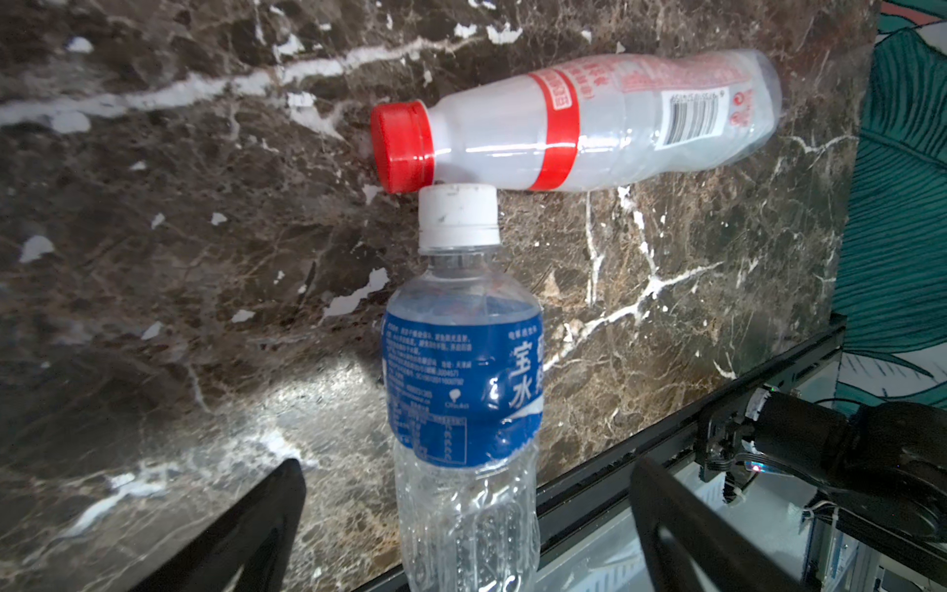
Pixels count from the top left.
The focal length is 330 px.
how long is the white cap at [455, 206] actually, not in the image
(in inches) Reply in plain English. My estimate is 1.1 inches.
